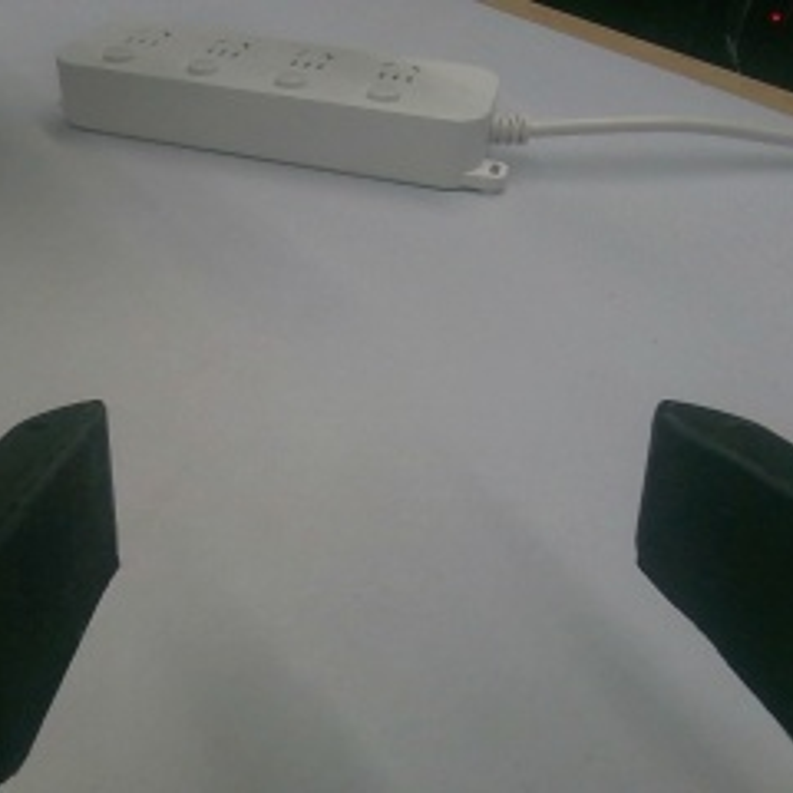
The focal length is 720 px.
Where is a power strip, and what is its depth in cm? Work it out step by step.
Location: (318, 107)
Edges: (59, 71), (491, 131)
Size in the image = √((491 − 59)² + (131 − 71)²) = 436 px
True size ≈ 19.3 cm
Distance from the camera = focal length × true size / size in the image = 720 × 19.3 / 436 = 31.9 cm
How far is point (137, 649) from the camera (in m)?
0.15
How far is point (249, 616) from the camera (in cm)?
16.0
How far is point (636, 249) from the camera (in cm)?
27.6
